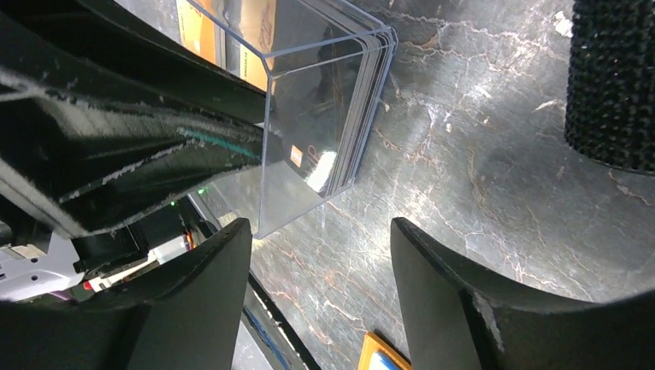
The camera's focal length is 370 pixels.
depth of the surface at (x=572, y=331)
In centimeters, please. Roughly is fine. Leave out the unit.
5
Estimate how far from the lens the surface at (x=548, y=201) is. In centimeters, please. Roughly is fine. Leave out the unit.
13
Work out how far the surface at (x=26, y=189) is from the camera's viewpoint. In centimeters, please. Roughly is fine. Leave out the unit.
11
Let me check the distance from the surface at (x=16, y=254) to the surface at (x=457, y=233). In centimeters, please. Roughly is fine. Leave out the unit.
17
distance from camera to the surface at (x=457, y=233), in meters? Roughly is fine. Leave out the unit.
0.16
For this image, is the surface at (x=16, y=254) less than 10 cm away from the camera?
No.
